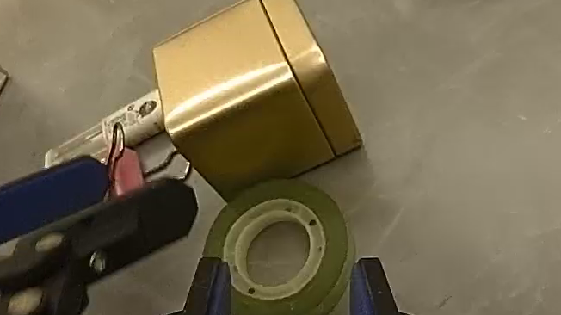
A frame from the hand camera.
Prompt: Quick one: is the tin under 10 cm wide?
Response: Yes

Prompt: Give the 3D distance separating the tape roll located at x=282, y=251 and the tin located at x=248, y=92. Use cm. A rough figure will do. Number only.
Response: 6

